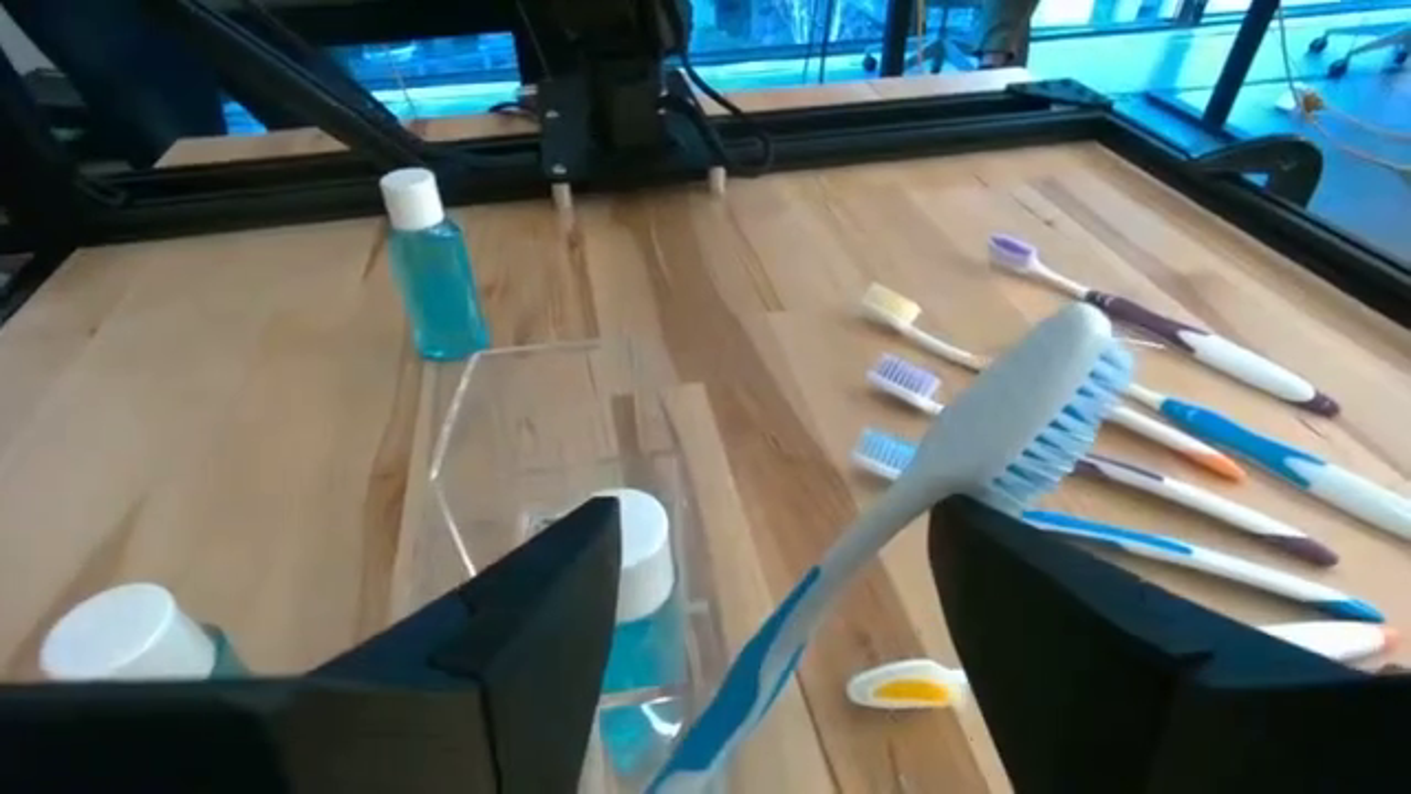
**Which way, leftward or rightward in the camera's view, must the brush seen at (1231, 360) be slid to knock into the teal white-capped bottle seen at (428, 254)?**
leftward

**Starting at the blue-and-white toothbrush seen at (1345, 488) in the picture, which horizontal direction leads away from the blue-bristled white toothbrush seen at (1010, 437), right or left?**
right

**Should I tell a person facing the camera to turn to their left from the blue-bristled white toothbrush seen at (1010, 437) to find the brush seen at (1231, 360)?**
yes

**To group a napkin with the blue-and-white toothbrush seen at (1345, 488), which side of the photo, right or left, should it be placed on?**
right

